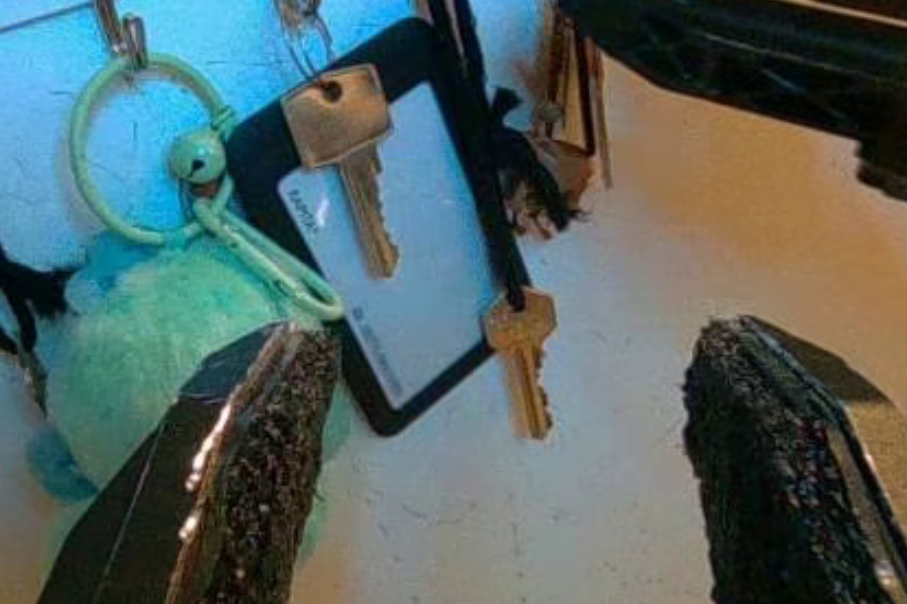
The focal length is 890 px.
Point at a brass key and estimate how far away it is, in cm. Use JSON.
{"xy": [338, 112], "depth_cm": 21.7}
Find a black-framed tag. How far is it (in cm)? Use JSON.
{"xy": [415, 342], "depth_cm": 25.6}
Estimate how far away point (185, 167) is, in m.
0.206
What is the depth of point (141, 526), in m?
0.075
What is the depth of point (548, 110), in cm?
26.2
